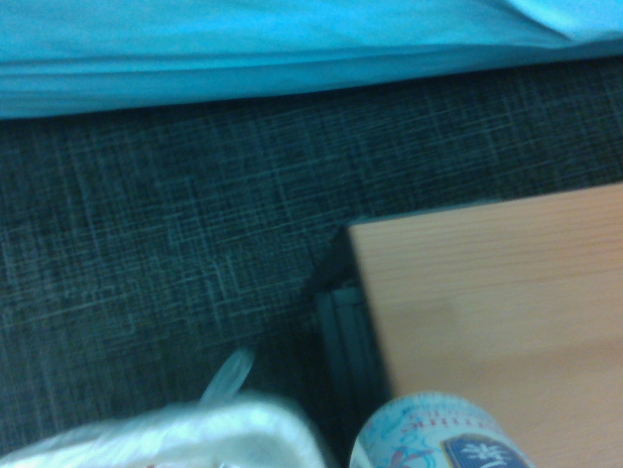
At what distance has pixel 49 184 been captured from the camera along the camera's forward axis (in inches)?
31.74

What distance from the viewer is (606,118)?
2.832 feet

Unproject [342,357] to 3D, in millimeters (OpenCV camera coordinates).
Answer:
(34, 136, 674)

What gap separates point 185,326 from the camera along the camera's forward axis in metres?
0.795

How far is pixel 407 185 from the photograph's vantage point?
0.834 metres

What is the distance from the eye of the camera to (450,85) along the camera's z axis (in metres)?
0.854

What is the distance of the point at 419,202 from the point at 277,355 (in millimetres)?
281

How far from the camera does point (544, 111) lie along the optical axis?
2.820 feet

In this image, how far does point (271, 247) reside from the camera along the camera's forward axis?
0.813 metres

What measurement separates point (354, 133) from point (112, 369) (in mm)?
443

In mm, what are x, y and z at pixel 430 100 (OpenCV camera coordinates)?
(166, -186, 849)

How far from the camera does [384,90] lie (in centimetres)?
84.6

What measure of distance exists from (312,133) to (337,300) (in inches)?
10.61

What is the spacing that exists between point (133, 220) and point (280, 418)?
0.509 meters

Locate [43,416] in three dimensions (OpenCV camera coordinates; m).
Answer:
(-0.334, 0.227, 0.774)

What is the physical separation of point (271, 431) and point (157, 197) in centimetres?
51.3

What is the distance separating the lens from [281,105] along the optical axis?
834mm

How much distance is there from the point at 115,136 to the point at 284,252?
27.4cm
